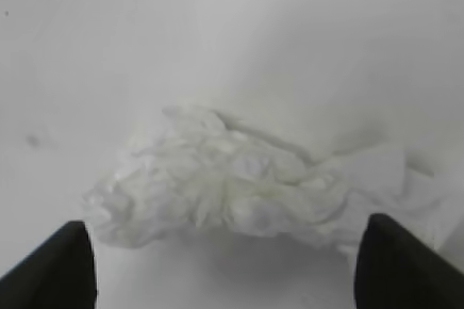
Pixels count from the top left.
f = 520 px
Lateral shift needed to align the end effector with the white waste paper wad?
left: 0.7cm
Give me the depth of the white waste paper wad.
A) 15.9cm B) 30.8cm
A) 15.9cm
